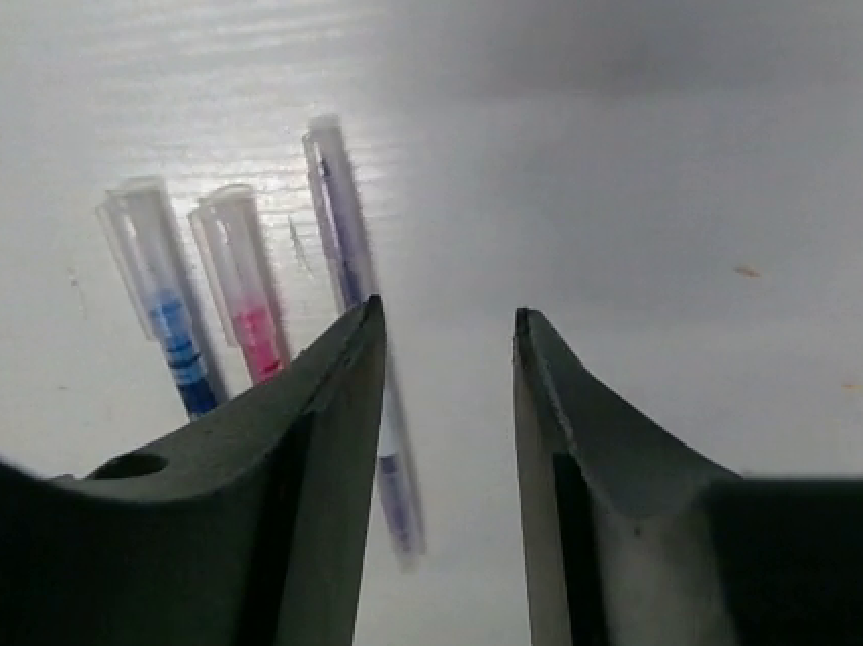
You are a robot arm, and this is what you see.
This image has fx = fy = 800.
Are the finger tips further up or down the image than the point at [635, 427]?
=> The finger tips are further up in the image.
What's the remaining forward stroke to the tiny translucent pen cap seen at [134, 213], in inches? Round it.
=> 2 in from the fingertips.
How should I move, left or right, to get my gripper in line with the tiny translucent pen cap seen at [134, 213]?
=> From what I can see, left.
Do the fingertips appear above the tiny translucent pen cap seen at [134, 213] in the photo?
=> No.
